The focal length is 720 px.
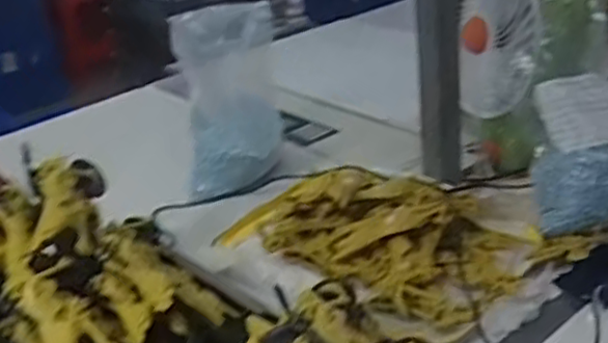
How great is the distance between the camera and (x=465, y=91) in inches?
31.25

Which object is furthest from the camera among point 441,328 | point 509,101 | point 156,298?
point 509,101

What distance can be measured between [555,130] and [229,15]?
33.7 cm

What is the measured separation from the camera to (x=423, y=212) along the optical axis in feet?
2.068

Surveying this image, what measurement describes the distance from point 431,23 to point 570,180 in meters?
0.196

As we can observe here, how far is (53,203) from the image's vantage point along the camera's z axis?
0.572m

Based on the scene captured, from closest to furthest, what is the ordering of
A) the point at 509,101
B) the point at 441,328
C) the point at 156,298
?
the point at 156,298 < the point at 441,328 < the point at 509,101

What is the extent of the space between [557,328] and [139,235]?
0.376m

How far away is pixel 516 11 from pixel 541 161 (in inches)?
6.58

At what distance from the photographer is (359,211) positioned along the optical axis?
68.0 cm

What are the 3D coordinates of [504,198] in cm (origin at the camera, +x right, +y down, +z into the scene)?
(20.5, 2.7, 73.6)

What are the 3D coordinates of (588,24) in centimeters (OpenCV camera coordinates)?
(27.0, -13.9, 68.2)

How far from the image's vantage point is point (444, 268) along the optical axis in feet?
2.005

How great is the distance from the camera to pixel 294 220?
657 mm

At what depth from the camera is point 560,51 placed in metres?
0.696

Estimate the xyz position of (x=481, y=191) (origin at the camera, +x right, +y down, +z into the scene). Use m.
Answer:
(0.181, 0.021, 0.730)

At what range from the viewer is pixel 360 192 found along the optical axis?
2.269 feet

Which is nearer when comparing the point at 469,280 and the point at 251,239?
the point at 469,280

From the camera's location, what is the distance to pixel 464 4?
844 millimetres

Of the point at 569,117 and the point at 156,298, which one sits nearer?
the point at 156,298

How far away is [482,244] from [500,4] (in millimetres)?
280

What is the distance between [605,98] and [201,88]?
396mm

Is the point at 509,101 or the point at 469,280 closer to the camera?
the point at 469,280
